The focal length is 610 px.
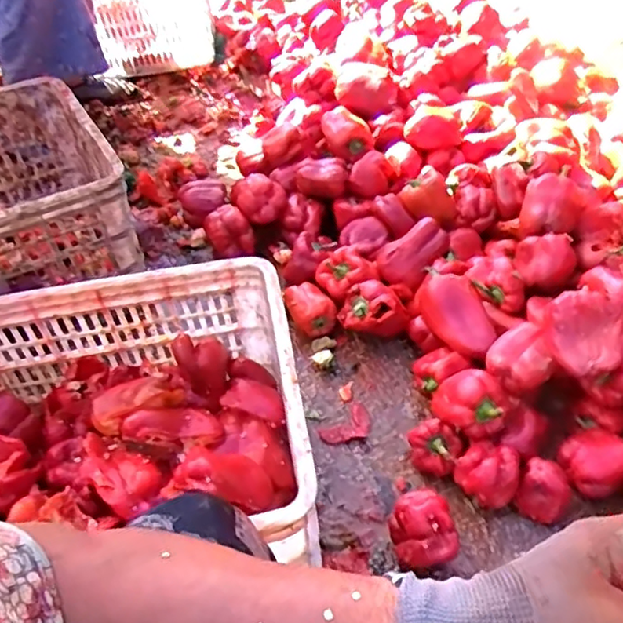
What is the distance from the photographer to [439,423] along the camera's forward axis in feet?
2.507

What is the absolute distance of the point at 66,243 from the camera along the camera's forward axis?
2.238 ft

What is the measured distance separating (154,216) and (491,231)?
0.503 meters

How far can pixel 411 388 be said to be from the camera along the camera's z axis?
0.869 m

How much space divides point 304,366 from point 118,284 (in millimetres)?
341

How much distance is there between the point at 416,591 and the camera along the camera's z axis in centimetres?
25.9

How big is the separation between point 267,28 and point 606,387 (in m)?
0.717

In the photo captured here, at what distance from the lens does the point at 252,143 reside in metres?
0.956

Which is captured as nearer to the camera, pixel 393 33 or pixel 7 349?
pixel 7 349

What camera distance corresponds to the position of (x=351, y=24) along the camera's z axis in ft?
3.148

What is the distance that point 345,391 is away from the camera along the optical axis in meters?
0.856

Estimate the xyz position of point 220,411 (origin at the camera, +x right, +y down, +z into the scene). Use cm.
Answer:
(-10.5, 11.5, 69.8)

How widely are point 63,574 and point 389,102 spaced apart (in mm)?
840

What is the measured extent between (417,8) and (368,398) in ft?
1.919

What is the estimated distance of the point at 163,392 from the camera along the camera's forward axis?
628mm

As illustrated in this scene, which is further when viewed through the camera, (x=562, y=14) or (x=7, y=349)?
(x=562, y=14)

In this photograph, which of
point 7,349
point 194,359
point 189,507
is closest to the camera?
point 189,507

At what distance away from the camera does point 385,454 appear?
31.67 inches

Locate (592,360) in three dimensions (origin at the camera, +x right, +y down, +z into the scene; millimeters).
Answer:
(331, 58, 717)

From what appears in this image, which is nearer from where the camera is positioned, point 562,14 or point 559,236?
point 559,236

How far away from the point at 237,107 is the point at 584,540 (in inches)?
35.70

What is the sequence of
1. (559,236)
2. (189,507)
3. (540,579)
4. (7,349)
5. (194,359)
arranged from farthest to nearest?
(559,236) > (194,359) > (7,349) > (189,507) > (540,579)

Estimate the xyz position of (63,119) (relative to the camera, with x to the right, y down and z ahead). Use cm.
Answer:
(-27.1, -21.0, 66.6)
